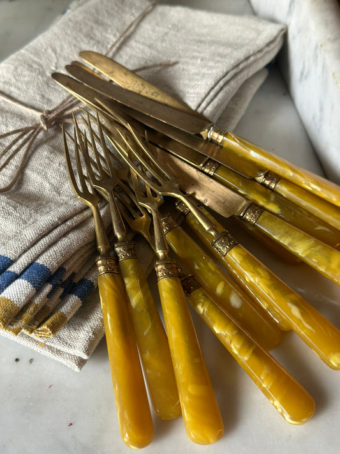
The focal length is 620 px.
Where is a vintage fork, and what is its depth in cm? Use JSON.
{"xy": [116, 320], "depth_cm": 27.9}
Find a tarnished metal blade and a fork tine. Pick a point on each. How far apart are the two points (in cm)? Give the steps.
Tarnished metal blade: at (194, 142), depth ≈ 33.4 cm
Fork tine: at (78, 154), depth ≈ 33.3 cm
Difference in the image plane ≈ 6.3 cm
Depth difference = 33.4 - 33.3 = 0.1 cm
Straight-line distance = √(difference in the image plane² + depth difference²) = √(6.3² + 0.1²) = 6.3 cm
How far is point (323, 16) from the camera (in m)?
0.343
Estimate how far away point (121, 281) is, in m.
0.292
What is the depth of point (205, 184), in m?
0.322
